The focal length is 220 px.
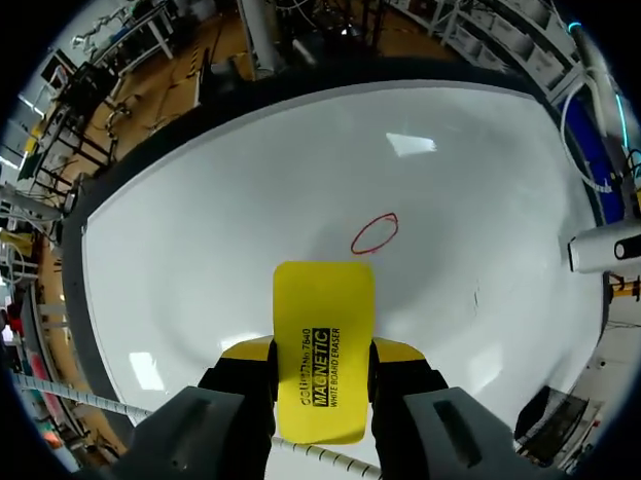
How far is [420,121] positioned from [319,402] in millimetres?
243

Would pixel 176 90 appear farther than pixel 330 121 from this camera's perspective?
Yes

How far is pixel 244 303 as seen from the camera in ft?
0.51

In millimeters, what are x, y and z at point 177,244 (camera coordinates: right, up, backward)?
(-130, -3, -167)

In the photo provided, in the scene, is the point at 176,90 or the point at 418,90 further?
the point at 176,90

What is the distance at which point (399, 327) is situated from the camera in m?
0.15

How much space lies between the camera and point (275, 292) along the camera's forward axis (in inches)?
3.66

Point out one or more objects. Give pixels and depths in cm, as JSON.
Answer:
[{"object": "eraser", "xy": [323, 315], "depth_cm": 9.1}]

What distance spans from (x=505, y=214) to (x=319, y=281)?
0.681 feet

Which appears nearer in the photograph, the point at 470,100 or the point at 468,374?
the point at 468,374

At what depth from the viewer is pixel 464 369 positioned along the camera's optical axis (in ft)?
0.45

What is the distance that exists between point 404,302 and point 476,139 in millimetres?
198

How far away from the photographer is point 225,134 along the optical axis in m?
0.18

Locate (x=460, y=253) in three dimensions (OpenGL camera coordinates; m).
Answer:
(0.119, -0.011, -0.158)

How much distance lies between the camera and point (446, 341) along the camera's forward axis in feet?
0.48

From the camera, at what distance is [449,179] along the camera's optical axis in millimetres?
169

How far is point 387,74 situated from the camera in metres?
0.20

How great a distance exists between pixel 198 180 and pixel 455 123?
274mm
